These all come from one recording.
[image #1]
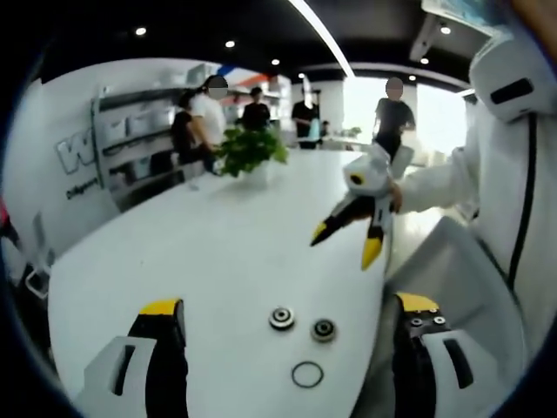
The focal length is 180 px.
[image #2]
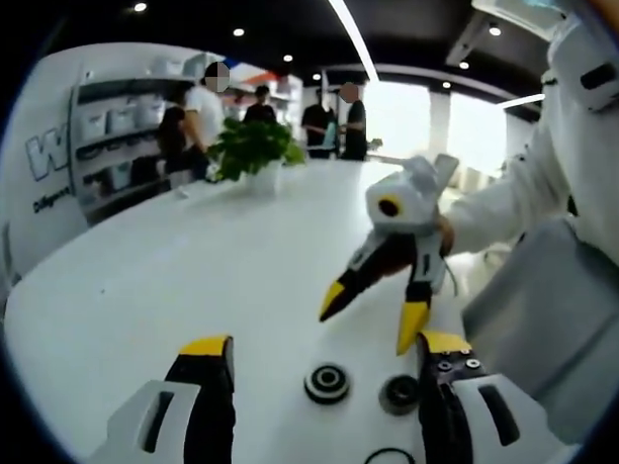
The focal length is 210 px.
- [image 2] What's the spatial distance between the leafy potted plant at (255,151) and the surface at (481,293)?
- 0.715m
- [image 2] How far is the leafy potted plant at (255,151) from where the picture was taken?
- 0.672m
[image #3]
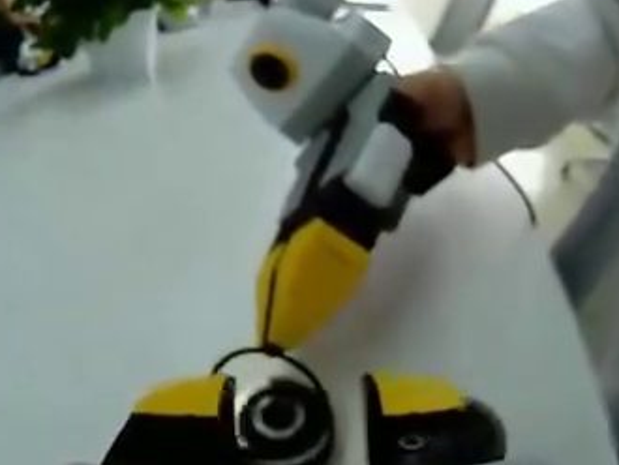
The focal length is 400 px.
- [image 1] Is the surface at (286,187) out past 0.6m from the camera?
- yes
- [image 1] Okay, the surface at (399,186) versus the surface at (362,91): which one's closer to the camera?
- the surface at (399,186)
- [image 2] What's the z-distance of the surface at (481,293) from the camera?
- 0.226m
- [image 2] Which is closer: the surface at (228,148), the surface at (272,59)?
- the surface at (228,148)
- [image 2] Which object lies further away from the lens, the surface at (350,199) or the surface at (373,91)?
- the surface at (373,91)
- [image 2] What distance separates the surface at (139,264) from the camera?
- 0.353m
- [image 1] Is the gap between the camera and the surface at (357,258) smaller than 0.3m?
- no
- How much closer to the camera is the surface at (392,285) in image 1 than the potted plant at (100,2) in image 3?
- 0.212m
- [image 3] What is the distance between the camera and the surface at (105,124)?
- 0.455m
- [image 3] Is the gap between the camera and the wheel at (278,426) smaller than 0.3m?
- yes
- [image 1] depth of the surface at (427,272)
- 0.233m
